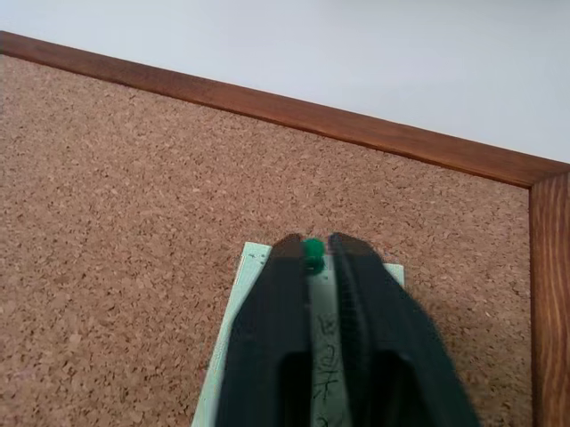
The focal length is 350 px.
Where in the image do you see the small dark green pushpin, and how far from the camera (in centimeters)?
(313, 253), 9.8 centimeters

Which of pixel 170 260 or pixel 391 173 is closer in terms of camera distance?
pixel 170 260

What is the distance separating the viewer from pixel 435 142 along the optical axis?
14.4 centimetres

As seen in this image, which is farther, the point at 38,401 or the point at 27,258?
the point at 27,258

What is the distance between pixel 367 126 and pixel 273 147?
0.042 meters

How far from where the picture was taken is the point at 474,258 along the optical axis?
112 millimetres

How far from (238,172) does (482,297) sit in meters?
0.093

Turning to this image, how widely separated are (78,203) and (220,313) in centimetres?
7.0

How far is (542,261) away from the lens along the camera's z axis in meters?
0.109

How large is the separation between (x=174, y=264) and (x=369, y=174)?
0.259 ft

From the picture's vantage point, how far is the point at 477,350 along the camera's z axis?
0.310 ft

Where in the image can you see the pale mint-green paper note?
(255, 267)

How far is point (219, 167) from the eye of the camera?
0.453ft

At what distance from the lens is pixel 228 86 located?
0.556 ft

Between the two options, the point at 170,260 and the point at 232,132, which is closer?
the point at 170,260

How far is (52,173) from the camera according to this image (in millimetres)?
137

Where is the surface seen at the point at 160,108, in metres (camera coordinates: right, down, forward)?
(-0.056, -0.049, 0.163)

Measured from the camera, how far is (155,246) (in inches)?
4.53

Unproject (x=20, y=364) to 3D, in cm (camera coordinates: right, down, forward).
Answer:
(-7.0, 4.1, 9.2)
